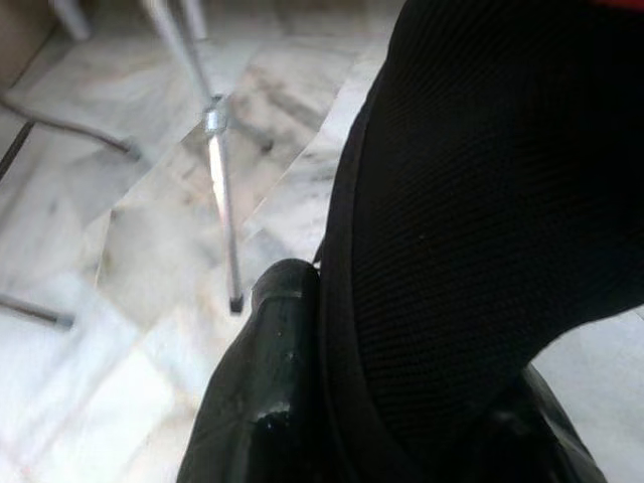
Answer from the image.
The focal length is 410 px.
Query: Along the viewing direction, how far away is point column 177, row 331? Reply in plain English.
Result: The distance from the camera to point column 177, row 331 comes out to 79.3 centimeters.
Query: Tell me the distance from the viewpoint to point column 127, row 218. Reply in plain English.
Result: Measured from the camera, point column 127, row 218 is 93.0 centimeters away.
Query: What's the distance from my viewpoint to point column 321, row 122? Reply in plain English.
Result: The depth of point column 321, row 122 is 107.4 centimeters.
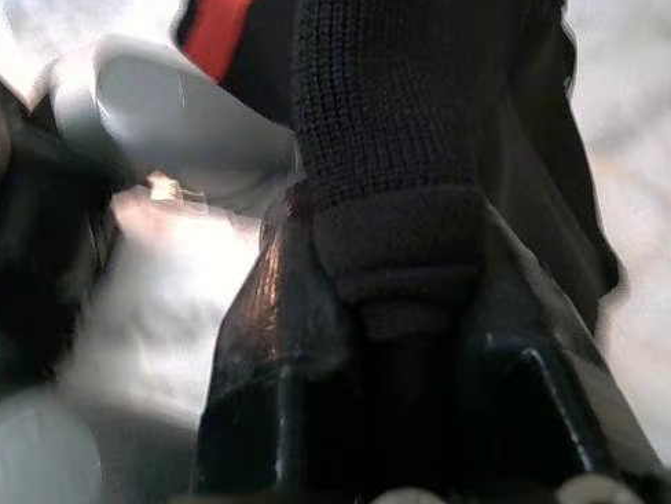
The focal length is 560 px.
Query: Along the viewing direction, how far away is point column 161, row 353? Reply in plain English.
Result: The distance from the camera to point column 161, row 353 comes out to 95.2 centimeters.
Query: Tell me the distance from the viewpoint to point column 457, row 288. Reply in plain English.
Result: Measured from the camera, point column 457, row 288 is 6.2 centimeters away.
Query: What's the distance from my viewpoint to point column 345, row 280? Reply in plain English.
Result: The depth of point column 345, row 280 is 6.2 centimeters.
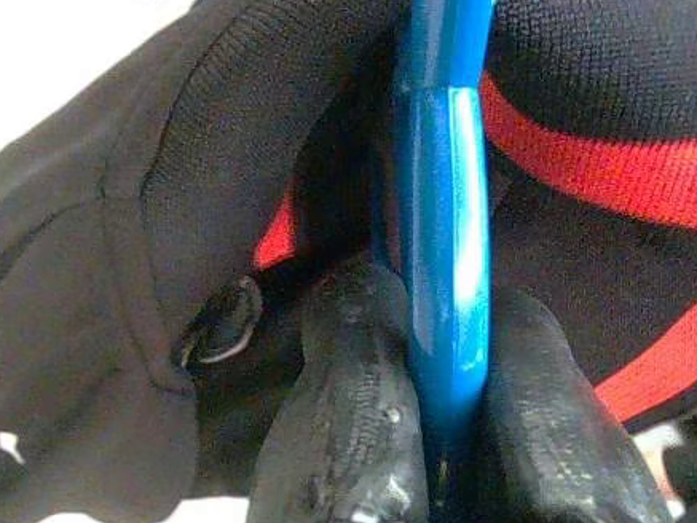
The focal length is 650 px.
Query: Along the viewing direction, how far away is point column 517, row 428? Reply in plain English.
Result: The distance from the camera to point column 517, row 428 comes out to 6.2 centimeters.
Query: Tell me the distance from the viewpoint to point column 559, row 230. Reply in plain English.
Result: Measured from the camera, point column 559, row 230 is 10.4 centimeters away.
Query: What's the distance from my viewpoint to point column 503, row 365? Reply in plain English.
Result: The depth of point column 503, row 365 is 7.1 centimeters.
